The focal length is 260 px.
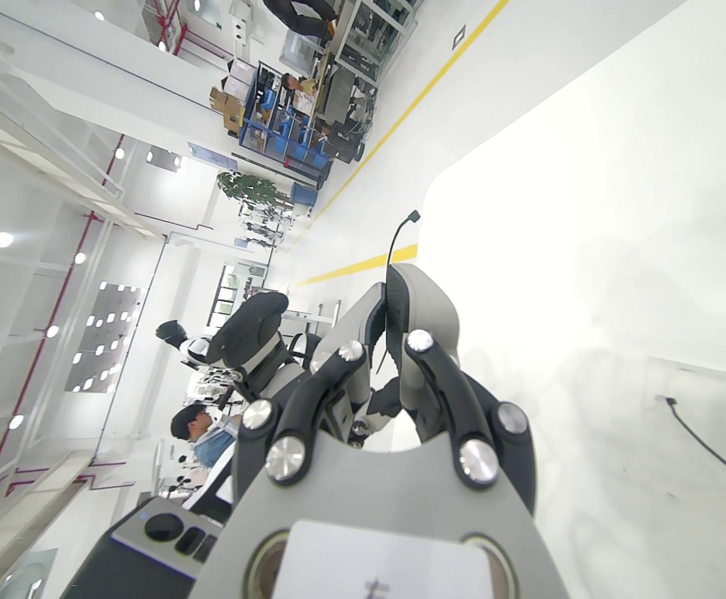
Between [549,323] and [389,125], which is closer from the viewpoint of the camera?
[549,323]

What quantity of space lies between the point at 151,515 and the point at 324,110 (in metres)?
4.162

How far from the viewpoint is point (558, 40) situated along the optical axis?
1.165 meters

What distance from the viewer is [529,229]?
11.93 inches

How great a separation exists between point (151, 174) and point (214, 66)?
2705mm

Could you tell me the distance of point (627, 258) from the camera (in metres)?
0.217

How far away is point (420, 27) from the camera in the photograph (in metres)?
2.638

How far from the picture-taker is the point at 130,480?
4583mm

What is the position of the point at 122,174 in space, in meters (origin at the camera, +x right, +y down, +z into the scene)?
(-5.603, -2.262, 5.406)

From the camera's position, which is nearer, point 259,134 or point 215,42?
point 259,134

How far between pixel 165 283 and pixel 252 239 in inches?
83.10

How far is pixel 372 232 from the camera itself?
246.6cm

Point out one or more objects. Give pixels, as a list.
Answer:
- black zip tie (414, 216)

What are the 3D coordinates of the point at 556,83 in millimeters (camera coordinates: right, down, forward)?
(759, -873, 1121)

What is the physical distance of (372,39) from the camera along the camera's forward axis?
126.63 inches

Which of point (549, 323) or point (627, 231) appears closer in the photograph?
point (627, 231)

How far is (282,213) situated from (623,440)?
20.731ft

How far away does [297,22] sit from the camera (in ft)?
9.271
